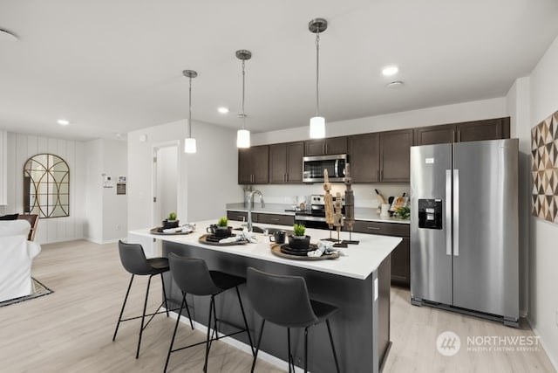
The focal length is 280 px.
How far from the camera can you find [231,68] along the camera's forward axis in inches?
103

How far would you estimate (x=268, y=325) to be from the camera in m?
2.16

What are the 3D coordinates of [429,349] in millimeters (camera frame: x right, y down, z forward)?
(1211, 1313, 2289)

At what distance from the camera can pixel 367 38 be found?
2098 millimetres

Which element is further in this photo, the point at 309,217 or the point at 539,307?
the point at 309,217

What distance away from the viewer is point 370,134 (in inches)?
163

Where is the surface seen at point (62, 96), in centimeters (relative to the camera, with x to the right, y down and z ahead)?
(-261, -108, 343)

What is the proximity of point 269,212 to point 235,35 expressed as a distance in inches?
119

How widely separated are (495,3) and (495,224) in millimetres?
1925

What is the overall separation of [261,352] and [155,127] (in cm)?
422

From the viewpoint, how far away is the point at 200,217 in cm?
468

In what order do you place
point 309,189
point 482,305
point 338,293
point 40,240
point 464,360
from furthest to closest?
point 40,240 > point 309,189 > point 482,305 > point 464,360 > point 338,293

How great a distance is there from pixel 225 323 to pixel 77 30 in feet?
8.14

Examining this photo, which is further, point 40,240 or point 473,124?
point 40,240

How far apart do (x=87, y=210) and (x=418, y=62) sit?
7521 mm

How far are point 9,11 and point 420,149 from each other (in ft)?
11.6

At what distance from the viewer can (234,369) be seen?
2.04 meters

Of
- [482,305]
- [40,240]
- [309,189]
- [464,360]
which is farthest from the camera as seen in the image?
[40,240]

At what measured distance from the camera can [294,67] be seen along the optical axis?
2.59 metres

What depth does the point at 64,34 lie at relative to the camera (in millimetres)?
2037

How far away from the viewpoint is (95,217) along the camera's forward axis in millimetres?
6629

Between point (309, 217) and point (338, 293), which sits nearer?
point (338, 293)

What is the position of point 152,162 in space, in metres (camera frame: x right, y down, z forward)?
(-2.26, -0.43, 5.06)
